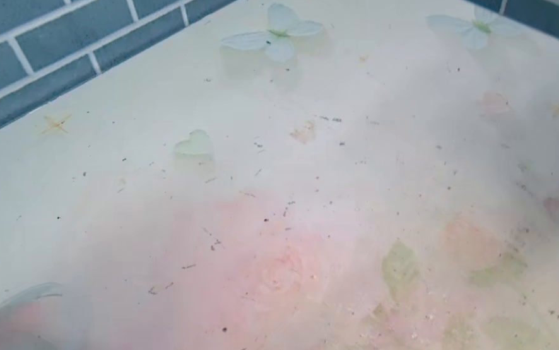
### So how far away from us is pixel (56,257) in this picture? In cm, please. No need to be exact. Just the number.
34

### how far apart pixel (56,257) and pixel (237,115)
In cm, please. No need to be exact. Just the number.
19

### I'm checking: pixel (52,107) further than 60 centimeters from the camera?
No.

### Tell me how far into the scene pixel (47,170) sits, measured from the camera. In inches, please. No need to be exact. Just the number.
16

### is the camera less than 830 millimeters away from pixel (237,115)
Yes.

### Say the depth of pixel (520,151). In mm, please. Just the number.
378

